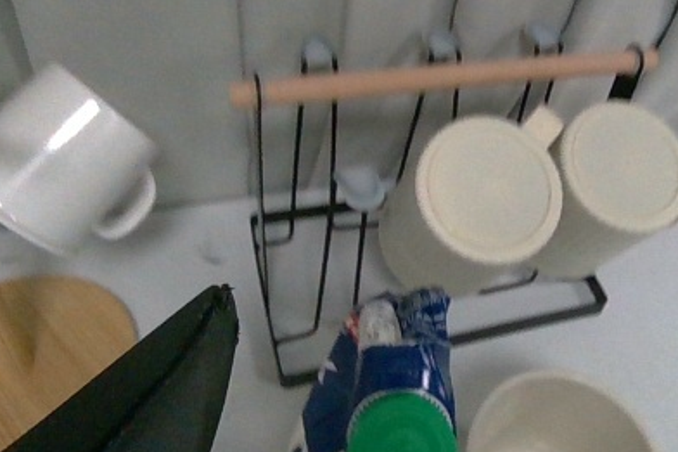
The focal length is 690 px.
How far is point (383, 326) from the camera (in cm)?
21.8
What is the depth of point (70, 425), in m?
0.070
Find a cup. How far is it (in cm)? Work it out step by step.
Position in the image: (52, 163)
Edge pixels: (12, 229), (114, 109)
Size in pixels = sqrt((114 - 12)**2 + (229 - 109)**2) = 157 px
Physical size ~ 6.6 cm
Depth = focal length * physical size / size in pixels = 690 * 6.6 / 157 = 29.0 cm
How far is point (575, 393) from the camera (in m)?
0.345
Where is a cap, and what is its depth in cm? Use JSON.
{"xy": [402, 444], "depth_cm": 18.5}
